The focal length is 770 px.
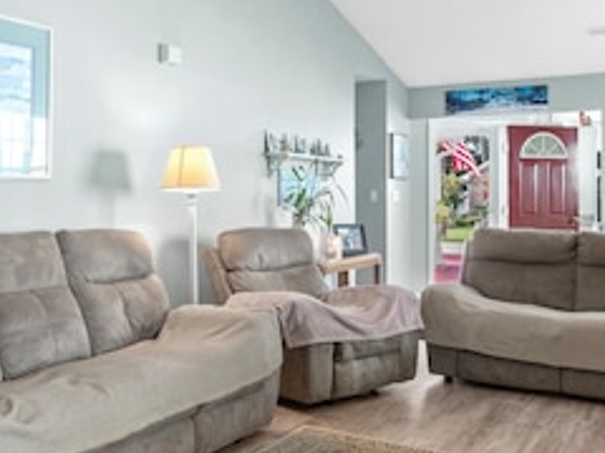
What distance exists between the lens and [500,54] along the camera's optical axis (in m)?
7.15

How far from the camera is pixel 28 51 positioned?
3.51 metres

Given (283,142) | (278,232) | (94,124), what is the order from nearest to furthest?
1. (94,124)
2. (278,232)
3. (283,142)

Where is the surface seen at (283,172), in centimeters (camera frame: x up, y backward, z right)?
(41, -582, -17)

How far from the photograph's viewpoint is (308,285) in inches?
191

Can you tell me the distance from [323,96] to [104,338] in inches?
142

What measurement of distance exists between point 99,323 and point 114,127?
1.23 meters

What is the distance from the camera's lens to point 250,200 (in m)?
5.44

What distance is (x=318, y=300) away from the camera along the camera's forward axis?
4398 mm

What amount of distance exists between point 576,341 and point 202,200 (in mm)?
2286

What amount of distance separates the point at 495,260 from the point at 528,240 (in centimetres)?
23

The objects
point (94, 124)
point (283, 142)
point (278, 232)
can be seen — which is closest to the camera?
point (94, 124)

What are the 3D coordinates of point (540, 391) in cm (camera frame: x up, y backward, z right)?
(-93, -462, 131)

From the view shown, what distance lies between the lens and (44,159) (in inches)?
143

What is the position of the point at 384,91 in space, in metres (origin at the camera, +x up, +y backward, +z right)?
(1.30, -7.59, 0.74)

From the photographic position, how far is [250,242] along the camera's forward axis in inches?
181

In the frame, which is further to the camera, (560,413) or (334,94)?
(334,94)

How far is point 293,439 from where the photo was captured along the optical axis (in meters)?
3.63

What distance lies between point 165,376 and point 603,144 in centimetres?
582

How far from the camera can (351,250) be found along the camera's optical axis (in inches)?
251

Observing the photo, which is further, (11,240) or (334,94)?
(334,94)

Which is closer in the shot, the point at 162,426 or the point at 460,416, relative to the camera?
the point at 162,426

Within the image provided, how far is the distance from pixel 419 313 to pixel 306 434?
4.21 ft
